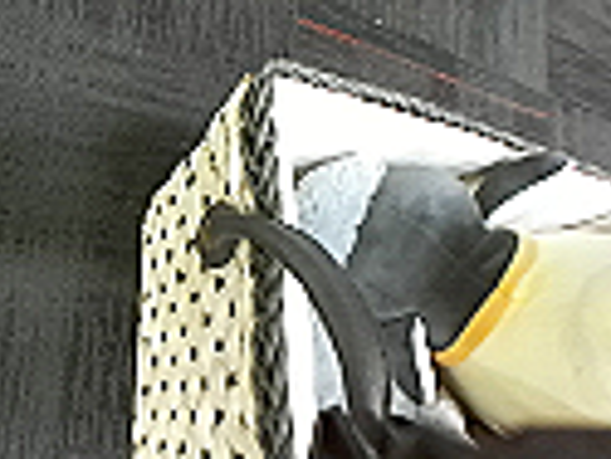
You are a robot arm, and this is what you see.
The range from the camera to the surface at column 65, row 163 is 45.8cm.
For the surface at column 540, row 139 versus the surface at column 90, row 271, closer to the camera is the surface at column 90, row 271.
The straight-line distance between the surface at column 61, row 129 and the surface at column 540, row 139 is 92.4cm.
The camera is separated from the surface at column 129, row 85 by 50.8cm.
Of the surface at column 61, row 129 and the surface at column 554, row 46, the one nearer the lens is the surface at column 61, row 129.
